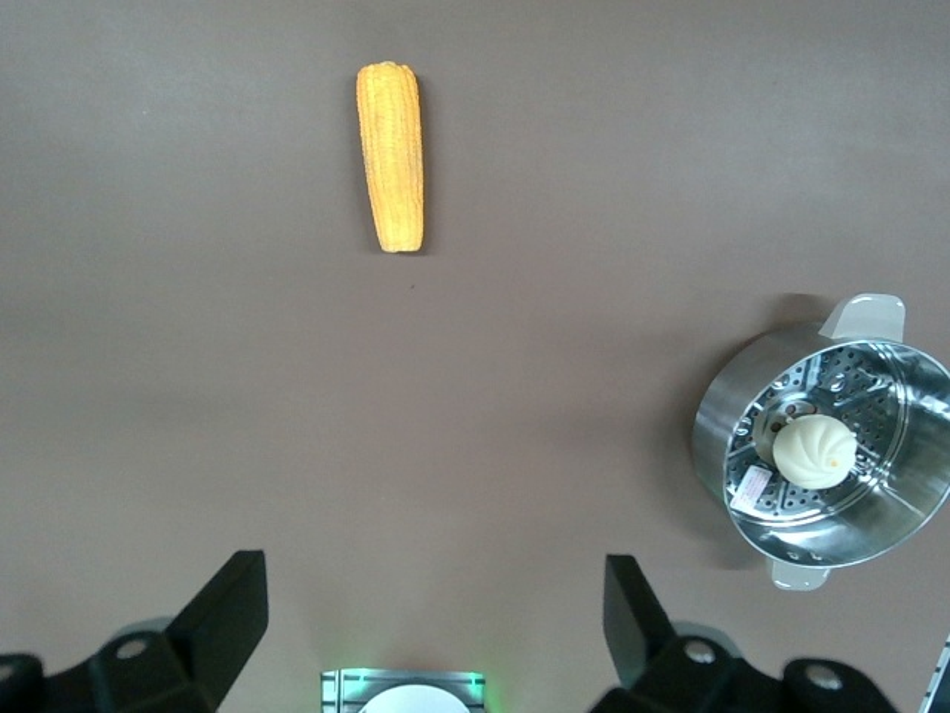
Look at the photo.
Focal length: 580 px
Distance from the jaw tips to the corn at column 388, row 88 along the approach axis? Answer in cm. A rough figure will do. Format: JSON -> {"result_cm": 33}
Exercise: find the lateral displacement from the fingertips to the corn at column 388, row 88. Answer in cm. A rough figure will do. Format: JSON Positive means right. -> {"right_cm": -6}
